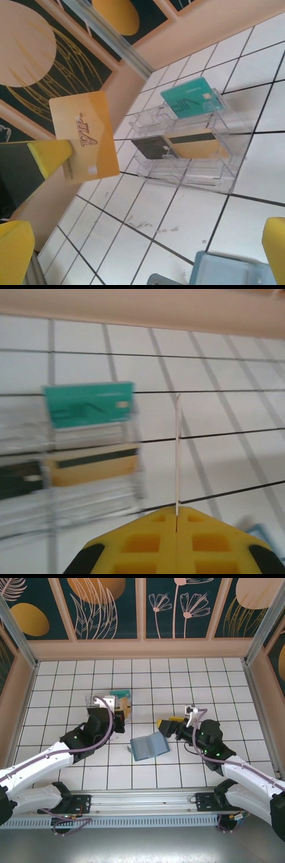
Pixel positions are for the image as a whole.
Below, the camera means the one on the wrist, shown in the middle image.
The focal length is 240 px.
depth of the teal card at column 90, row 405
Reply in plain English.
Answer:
Seen from the camera, the teal card at column 90, row 405 lies at a depth of 24.6 centimeters.
